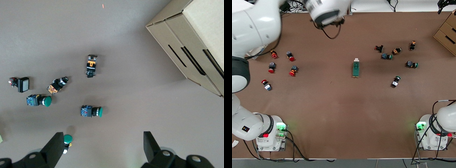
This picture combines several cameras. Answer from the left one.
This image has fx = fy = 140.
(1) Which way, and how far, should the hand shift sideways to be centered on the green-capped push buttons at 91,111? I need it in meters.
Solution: Left 0.066 meters
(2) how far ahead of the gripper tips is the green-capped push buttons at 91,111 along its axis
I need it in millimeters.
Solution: About 333 millimeters
